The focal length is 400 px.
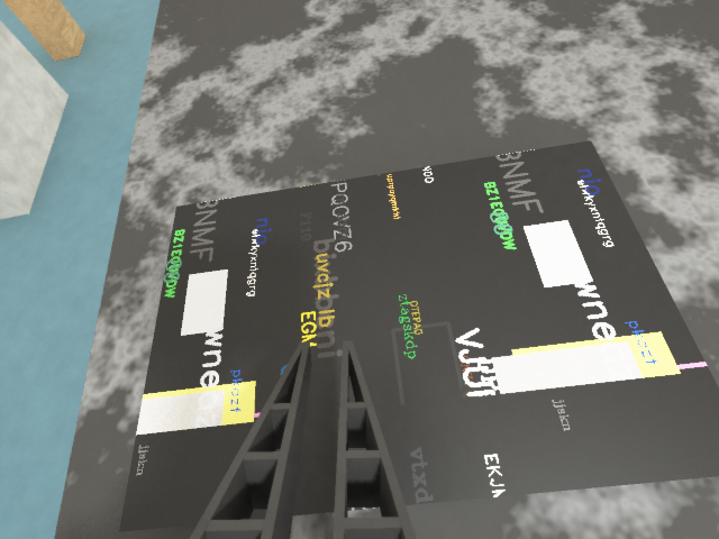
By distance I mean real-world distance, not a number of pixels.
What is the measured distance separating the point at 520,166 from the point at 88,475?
250mm

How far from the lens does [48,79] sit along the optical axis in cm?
178.8

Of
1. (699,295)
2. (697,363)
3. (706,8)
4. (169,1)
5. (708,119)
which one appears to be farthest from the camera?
(169,1)

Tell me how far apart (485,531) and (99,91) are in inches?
92.81

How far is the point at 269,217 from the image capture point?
8.01 inches

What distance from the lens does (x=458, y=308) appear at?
0.166 metres

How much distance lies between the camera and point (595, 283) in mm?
163

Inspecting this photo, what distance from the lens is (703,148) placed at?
0.714ft

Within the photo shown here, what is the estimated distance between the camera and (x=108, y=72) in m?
1.951

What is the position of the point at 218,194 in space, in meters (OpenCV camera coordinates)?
(-0.089, -0.047, 0.250)

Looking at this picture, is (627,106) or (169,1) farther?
(169,1)

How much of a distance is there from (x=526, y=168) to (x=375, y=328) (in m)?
0.110

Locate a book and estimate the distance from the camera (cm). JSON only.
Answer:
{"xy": [447, 330], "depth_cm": 16.3}

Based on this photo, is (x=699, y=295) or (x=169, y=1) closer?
(x=699, y=295)

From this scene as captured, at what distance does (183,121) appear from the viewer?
11.40 inches

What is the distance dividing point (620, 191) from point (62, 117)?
2307 millimetres

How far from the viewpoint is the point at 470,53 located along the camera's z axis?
282 millimetres

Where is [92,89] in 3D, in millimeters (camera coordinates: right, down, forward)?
(-1281, -866, 1900)
